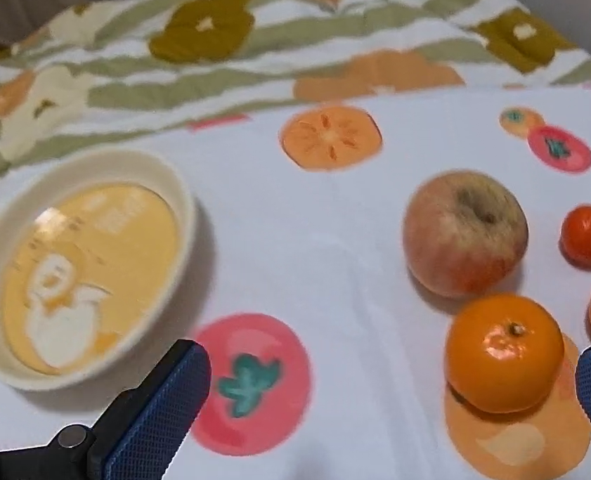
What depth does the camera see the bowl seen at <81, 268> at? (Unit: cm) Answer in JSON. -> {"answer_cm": 29.0}
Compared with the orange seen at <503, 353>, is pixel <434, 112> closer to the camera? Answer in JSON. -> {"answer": false}
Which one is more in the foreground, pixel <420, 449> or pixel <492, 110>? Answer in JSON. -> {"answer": "pixel <420, 449>"}
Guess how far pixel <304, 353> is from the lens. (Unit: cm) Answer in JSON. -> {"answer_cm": 23.8}
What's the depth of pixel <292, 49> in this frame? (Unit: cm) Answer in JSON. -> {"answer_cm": 77.5}
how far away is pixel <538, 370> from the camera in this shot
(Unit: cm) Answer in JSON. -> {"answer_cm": 17.1}
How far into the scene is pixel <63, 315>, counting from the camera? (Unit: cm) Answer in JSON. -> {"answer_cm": 26.6}
